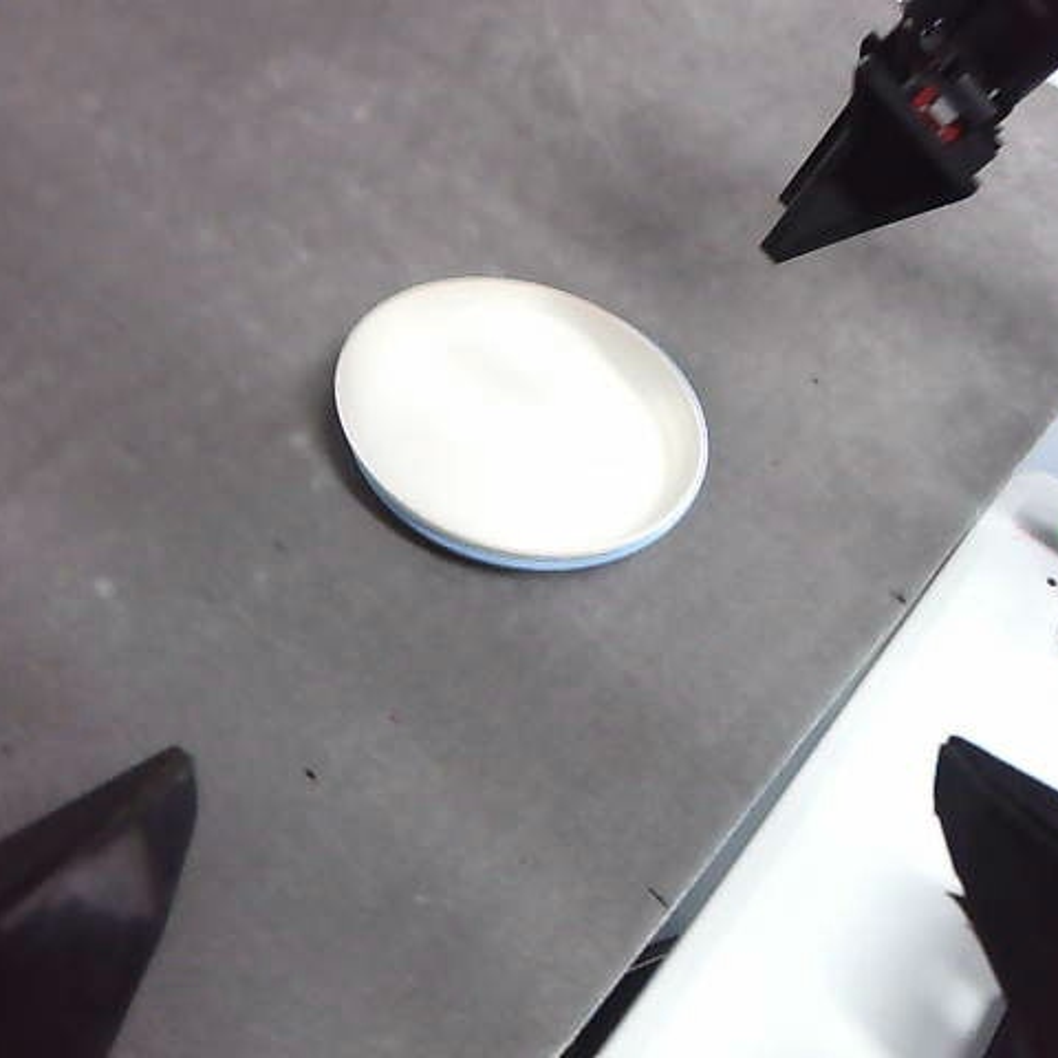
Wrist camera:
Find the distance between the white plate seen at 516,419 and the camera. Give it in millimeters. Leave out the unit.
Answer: 564
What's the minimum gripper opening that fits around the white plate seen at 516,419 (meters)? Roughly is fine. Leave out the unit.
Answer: 0.20
